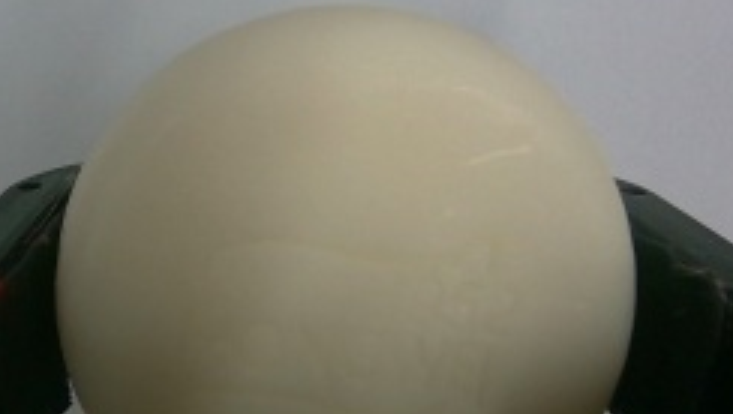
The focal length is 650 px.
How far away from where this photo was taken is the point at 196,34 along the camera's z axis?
0.143m

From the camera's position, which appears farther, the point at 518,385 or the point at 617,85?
the point at 617,85

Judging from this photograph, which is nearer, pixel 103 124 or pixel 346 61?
pixel 346 61

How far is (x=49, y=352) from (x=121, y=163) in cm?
2.6

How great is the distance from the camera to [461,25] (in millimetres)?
150

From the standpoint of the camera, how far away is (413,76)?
0.071m

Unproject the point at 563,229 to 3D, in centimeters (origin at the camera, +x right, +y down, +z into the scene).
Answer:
(2.1, 0.2, 7.5)

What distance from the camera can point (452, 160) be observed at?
7.0 cm

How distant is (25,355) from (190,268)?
0.023m

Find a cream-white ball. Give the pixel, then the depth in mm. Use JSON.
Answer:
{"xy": [343, 280], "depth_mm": 68}

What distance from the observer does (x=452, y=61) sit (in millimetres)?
74

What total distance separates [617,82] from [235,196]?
0.117 m

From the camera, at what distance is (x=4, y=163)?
0.461ft

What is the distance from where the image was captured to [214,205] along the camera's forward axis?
66 mm

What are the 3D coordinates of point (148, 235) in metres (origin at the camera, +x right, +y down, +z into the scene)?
(-0.023, 0.003, 0.067)

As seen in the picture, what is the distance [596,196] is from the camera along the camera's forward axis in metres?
0.078

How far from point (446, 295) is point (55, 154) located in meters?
0.110
